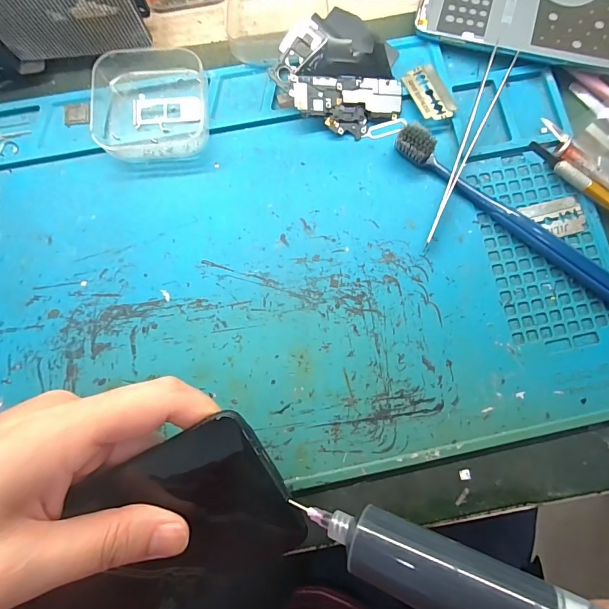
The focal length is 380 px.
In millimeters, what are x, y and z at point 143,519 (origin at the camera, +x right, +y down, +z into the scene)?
(-66, 88, 166)

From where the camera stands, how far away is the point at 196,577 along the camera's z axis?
0.366m

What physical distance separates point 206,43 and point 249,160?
0.091m

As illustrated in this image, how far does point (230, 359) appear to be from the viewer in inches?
8.34

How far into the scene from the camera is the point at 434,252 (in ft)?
0.692

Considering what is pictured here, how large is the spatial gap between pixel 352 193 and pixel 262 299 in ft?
0.268

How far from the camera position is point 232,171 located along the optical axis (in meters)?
0.228

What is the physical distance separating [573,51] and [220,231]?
24.2 centimetres

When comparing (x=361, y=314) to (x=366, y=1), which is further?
(x=366, y=1)

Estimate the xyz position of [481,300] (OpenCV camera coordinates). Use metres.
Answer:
(0.100, -0.002, 0.205)

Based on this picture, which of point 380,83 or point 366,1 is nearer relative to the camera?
point 380,83

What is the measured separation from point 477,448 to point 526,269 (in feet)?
0.338

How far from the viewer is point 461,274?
0.208 metres

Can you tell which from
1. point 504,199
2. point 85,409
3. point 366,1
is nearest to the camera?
point 85,409

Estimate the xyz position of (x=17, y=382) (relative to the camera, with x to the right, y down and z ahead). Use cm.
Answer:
(-15.2, 4.1, 21.8)

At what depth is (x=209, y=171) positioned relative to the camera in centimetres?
22.9

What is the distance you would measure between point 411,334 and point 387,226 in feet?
0.209

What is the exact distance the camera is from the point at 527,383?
196 millimetres

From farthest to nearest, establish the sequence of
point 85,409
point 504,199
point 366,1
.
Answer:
point 366,1 > point 504,199 > point 85,409

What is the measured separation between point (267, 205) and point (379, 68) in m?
0.104

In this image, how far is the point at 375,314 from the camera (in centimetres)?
20.9

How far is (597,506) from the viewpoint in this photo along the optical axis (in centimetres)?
86.1
